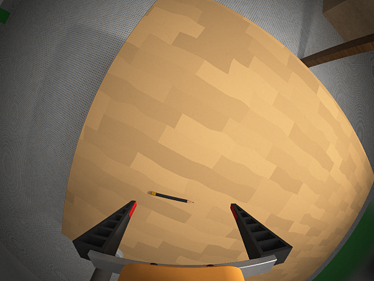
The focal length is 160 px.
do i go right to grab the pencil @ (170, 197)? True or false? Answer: False
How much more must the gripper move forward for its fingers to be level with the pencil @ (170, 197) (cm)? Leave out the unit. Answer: 19
